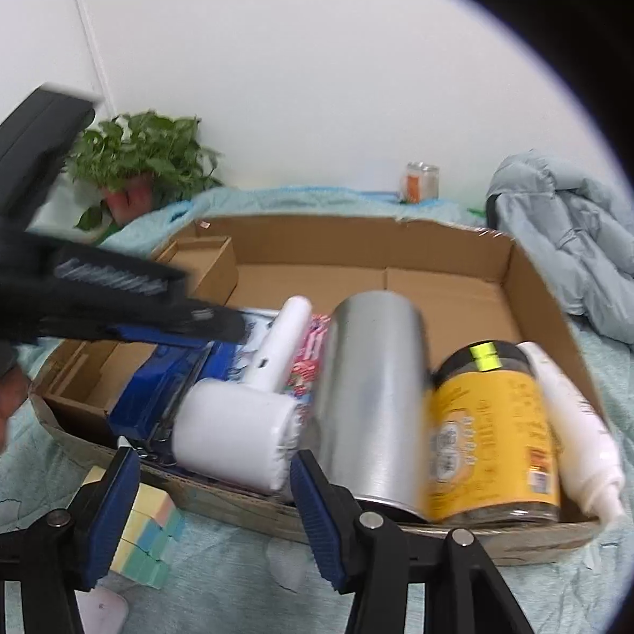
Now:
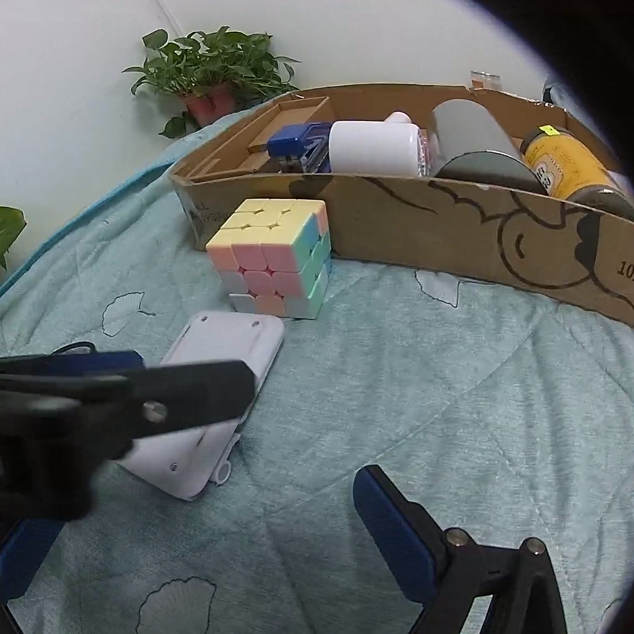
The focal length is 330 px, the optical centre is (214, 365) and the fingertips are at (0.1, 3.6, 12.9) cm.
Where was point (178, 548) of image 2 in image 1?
out of view
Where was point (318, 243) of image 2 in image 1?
[160, 533]
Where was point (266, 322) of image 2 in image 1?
[110, 606]
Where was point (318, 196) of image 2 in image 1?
[160, 486]
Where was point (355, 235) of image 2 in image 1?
[207, 506]
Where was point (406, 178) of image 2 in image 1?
[250, 498]
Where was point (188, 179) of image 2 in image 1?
[47, 400]
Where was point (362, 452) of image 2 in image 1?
out of view
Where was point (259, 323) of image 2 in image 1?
[105, 606]
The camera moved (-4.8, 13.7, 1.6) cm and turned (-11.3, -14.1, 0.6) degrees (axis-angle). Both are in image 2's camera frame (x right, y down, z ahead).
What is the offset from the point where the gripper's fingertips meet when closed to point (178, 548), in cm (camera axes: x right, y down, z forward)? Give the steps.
Same point in image 1: out of view, so can't triangulate
Depth by eye ≈ 13.4 cm
Right of the camera ≈ -1.7 cm
Down from the camera ≈ 8.4 cm
Offset = (right, down, depth) − fingertips = (-1.7, 8.4, 13.4) − (0.1, 3.6, 12.9) = (-1.8, 4.8, 0.5) cm
Between the fingers? no
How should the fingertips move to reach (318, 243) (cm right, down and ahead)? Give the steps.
Same point in image 1: (160, 533)
Lens distortion: too large to triangulate
Depth by eye ≈ 18.1 cm
Right of the camera ≈ 6.2 cm
Down from the camera ≈ -7.3 cm
Offset = (right, down, depth) − fingertips = (6.2, -7.3, 18.1) − (0.1, 3.6, 12.9) = (6.1, -10.9, 5.2) cm
Between the fingers? no
